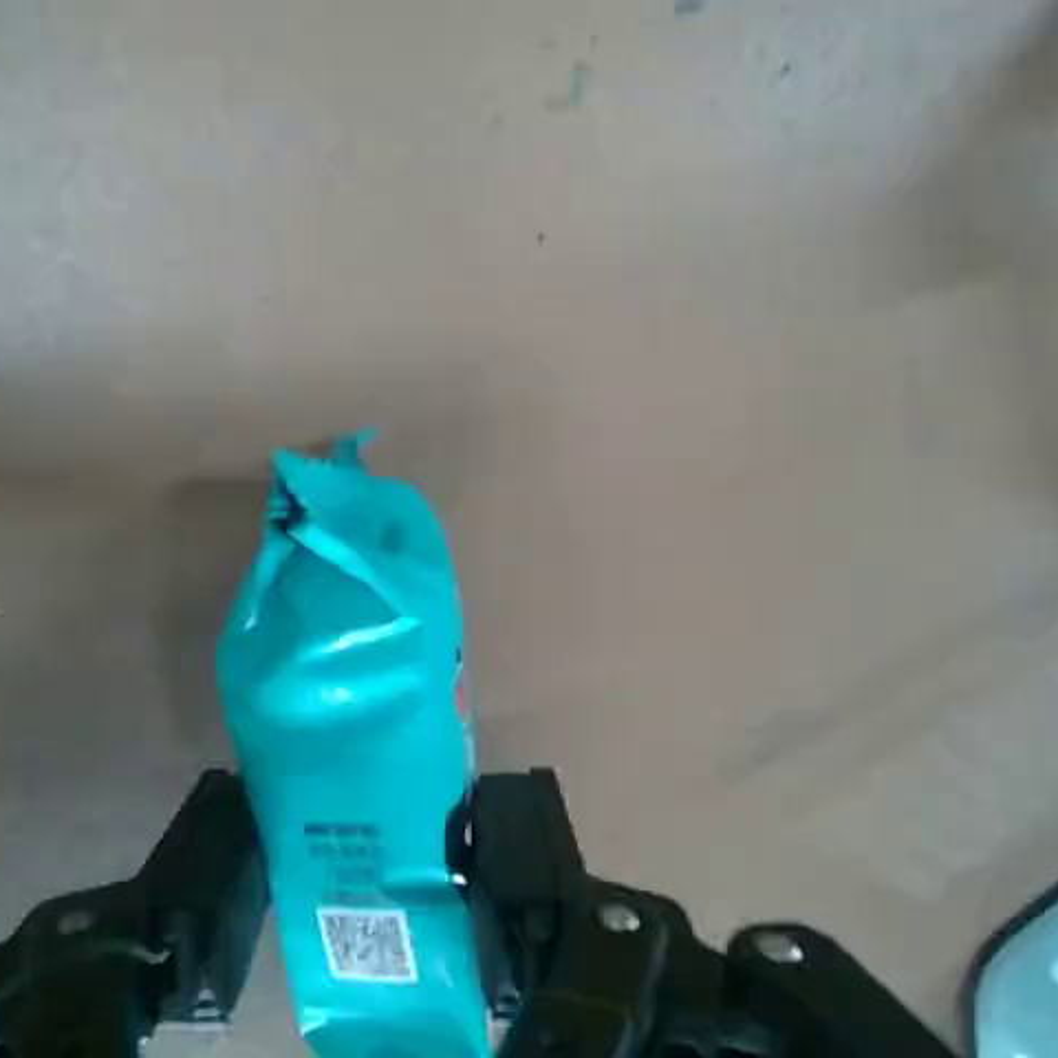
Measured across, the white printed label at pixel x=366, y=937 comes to 1.3 cm.
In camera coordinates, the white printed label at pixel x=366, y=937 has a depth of 12.7 cm.
